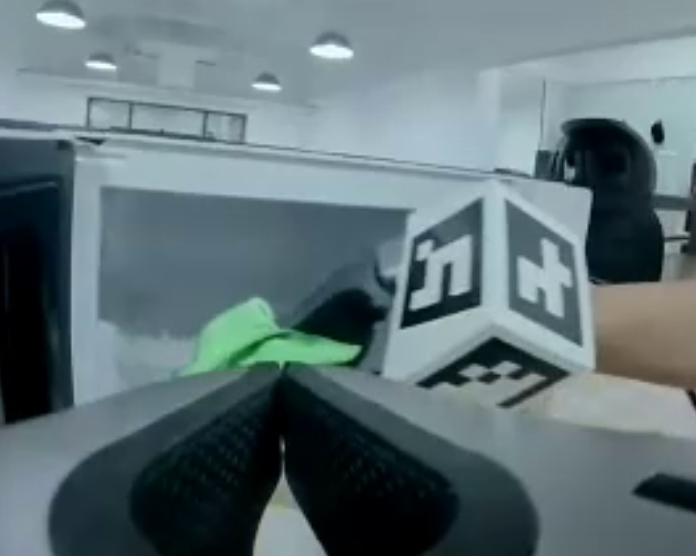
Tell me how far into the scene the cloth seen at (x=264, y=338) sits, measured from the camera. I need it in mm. 261 mm.
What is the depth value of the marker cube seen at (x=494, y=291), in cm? 14.0 cm.
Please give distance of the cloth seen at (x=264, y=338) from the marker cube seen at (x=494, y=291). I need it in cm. 16.3 cm.
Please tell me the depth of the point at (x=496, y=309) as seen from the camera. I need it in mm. 138 mm.
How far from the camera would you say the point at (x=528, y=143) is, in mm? 4809 mm.
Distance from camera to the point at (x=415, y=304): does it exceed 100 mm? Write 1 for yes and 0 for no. 1
